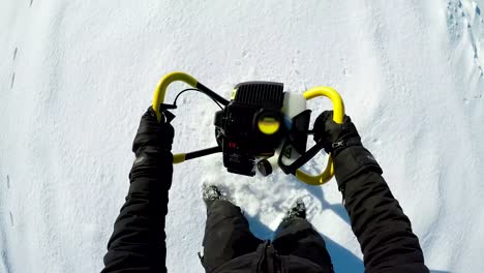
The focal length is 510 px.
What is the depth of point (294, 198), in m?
1.899
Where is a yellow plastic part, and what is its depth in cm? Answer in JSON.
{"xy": [336, 119], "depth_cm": 140.2}
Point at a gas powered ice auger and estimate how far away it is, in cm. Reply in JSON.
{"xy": [259, 126], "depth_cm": 136.3}
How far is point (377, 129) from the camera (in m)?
1.947
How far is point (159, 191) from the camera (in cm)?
135.6
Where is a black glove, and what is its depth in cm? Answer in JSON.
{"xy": [343, 148], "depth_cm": 136.1}
